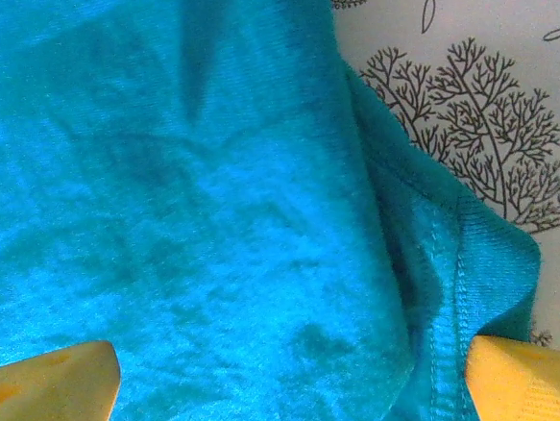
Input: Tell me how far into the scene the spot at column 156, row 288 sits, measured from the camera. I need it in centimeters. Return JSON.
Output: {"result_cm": 11.4}
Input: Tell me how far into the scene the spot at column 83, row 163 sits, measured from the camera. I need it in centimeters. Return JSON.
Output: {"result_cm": 10.8}
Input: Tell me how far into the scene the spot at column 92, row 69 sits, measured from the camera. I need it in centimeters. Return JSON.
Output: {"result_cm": 9.9}
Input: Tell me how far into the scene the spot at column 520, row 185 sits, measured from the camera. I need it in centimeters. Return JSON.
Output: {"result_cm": 8.2}
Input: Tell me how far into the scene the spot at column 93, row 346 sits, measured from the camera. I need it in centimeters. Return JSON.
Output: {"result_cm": 8.5}
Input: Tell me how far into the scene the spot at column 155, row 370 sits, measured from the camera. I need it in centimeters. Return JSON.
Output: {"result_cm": 12.2}
